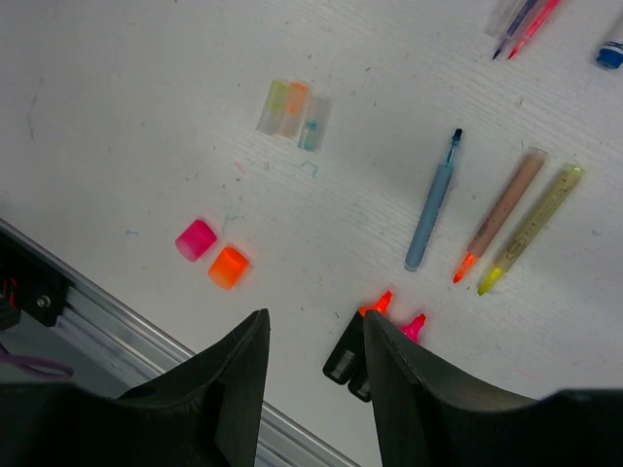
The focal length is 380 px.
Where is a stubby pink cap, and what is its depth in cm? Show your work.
Location: (198, 237)
Edge pixels: (181, 254), (209, 227)
Size in the image = √((209 − 181)² + (254 − 227)²) = 39 px
Actual size ≈ 3.5 cm
Distance = focal length × actual size / size in the image = 380 × 3.5 / 39 = 34.1 cm
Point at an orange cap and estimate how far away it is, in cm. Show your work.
Location: (228, 268)
Edge pixels: (216, 284), (239, 252)
Size in the image = √((239 − 216)² + (284 − 252)²) = 39 px
Actual size ≈ 3.6 cm
Distance = focal length × actual size / size in the image = 380 × 3.6 / 39 = 35.1 cm
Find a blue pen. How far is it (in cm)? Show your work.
Location: (444, 172)
Edge pixels: (409, 270), (460, 128)
Size in the image = √((460 − 409)² + (270 − 128)²) = 151 px
Actual size ≈ 10.6 cm
Distance = focal length × actual size / size in the image = 380 × 10.6 / 151 = 26.7 cm
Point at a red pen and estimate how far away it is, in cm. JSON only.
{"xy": [539, 19], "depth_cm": 22.2}
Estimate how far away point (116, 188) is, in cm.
36.2
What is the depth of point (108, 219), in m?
0.38
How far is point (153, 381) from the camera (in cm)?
7.9
